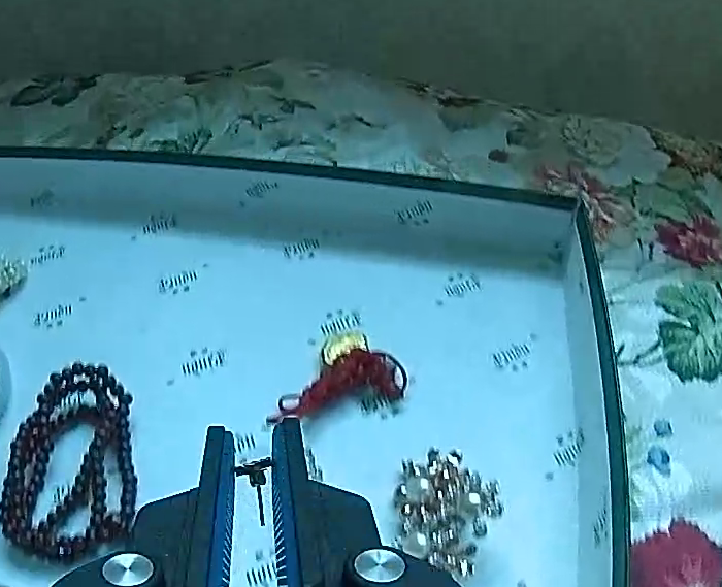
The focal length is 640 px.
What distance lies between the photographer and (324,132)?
377 mm

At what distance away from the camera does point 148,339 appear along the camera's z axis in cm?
25.7

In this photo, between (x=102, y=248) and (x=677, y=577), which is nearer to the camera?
(x=677, y=577)

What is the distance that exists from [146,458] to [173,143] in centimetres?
21.3

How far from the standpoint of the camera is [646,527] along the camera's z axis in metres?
0.211

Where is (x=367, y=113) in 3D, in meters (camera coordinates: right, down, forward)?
(0.006, -0.114, 0.395)

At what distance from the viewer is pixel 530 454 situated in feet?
0.753

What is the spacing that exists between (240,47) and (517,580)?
1.515 ft

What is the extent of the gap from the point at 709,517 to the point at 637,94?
0.400 m

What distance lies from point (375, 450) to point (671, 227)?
25.1 cm

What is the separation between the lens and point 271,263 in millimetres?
292

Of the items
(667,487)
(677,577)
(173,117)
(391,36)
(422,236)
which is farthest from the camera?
(391,36)

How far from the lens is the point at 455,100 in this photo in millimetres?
435

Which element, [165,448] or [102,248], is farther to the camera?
[102,248]

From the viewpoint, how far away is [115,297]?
0.272 m

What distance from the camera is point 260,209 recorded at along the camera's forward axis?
12.06 inches

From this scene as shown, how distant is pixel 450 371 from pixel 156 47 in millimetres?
411

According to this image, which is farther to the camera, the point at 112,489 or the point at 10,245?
the point at 10,245

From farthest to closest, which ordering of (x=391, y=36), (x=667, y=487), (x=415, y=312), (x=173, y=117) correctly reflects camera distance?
(x=391, y=36) > (x=173, y=117) > (x=415, y=312) > (x=667, y=487)

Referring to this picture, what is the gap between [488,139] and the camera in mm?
401

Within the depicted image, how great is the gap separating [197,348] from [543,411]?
0.143m

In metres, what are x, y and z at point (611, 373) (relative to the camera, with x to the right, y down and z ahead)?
(0.091, 0.029, 0.215)

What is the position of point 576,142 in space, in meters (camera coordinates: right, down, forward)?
(0.152, -0.103, 0.416)
